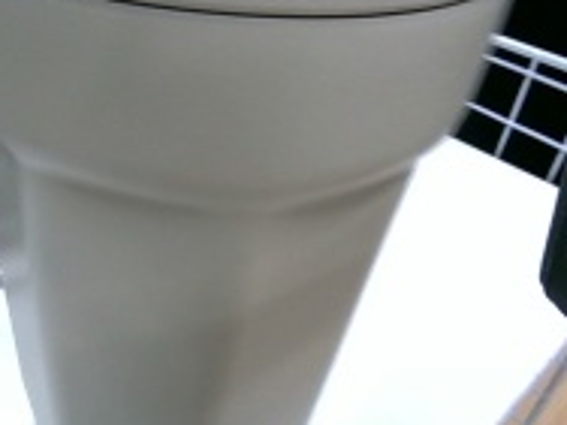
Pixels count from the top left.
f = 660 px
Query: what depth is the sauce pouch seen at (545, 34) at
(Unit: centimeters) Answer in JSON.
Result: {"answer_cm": null}
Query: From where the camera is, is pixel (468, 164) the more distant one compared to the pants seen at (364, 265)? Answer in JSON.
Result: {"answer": null}
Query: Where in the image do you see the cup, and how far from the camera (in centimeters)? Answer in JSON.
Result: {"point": [215, 185], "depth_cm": 8.3}
